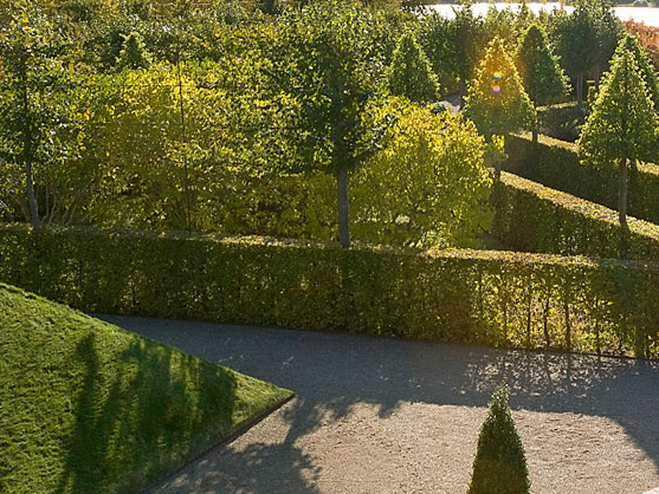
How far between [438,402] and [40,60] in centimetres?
923

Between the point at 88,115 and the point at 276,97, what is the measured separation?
191 inches

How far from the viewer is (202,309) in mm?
18391

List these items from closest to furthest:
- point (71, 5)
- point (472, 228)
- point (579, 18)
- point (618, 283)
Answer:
point (618, 283), point (472, 228), point (579, 18), point (71, 5)

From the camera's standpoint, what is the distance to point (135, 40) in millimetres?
36547

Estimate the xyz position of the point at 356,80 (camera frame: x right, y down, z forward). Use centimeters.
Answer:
(43, -249, 1744)

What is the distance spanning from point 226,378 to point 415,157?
20.6 ft

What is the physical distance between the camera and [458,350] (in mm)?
16347

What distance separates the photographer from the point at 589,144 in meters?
22.6

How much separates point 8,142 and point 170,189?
3028 mm

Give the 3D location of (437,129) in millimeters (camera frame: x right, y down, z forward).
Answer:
(1876, -2040, 20006)

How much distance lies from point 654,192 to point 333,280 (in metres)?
8.90

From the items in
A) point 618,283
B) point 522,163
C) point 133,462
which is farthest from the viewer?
point 522,163

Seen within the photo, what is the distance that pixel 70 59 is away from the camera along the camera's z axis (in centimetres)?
2272

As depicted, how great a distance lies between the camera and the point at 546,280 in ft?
52.3

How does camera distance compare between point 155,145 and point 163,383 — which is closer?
point 163,383

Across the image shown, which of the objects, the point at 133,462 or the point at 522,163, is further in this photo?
the point at 522,163

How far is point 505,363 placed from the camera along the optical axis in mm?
15686

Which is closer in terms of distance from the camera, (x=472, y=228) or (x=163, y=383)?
(x=163, y=383)

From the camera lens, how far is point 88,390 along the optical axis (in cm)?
1331

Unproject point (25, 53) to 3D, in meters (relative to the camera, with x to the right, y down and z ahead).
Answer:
(-4.76, -3.10, 19.24)

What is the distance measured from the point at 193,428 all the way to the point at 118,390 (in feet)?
3.06

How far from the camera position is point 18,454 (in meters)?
11.9
